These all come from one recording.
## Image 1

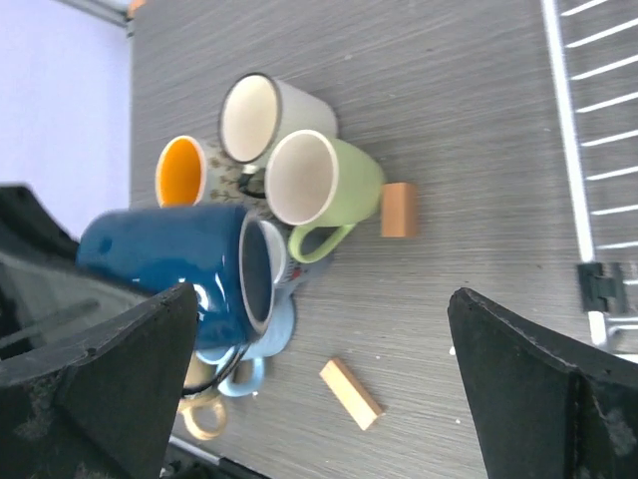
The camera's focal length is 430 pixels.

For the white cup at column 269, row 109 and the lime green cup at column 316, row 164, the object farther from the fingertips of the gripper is the white cup.
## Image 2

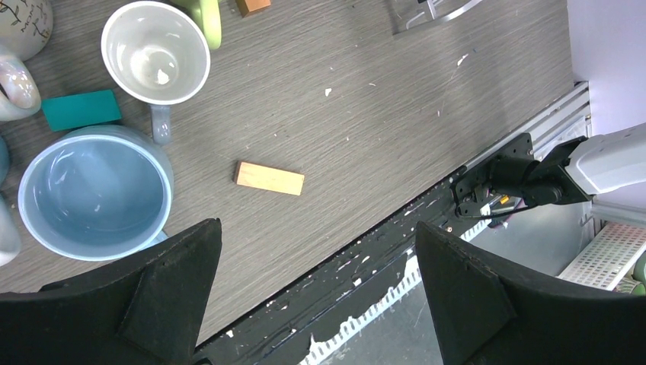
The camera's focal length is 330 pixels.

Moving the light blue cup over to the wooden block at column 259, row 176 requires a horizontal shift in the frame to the right.
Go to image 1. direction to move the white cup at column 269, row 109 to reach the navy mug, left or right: left
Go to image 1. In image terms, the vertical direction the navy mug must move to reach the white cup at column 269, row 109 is up.
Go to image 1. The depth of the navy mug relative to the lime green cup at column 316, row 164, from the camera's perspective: closer.
